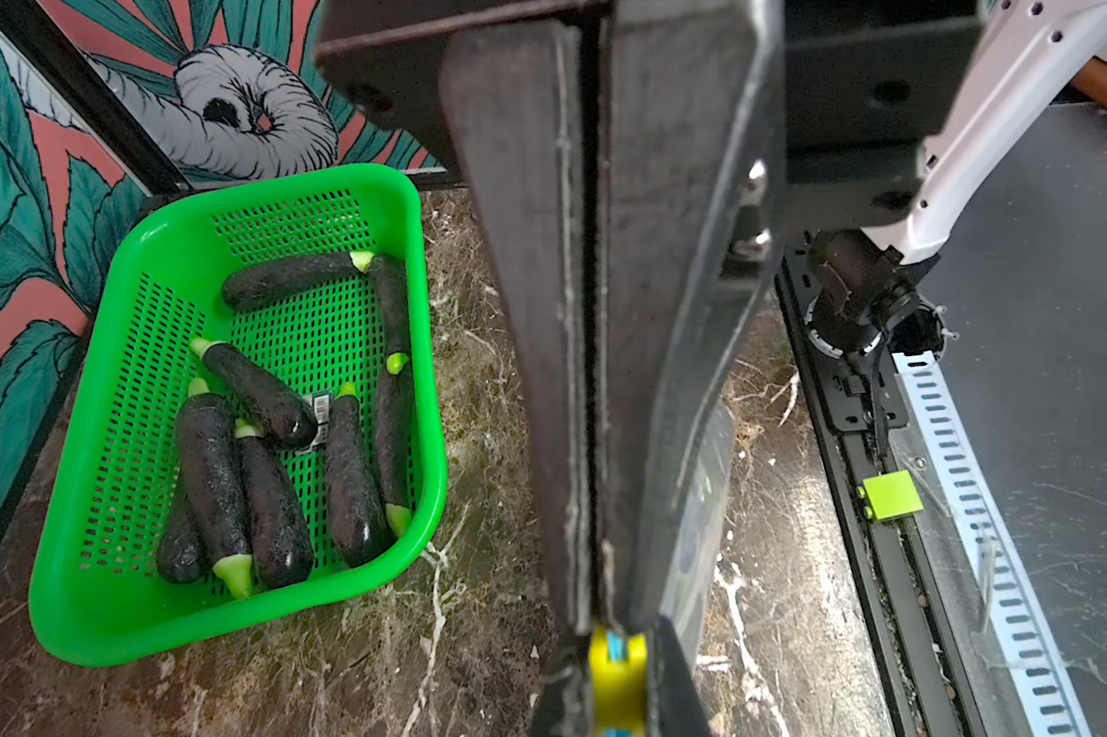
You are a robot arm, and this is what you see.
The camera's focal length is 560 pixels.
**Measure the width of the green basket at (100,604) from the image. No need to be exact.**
27 centimeters.

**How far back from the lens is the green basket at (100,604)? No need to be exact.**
38 centimeters.

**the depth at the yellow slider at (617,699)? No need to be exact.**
8 centimeters.

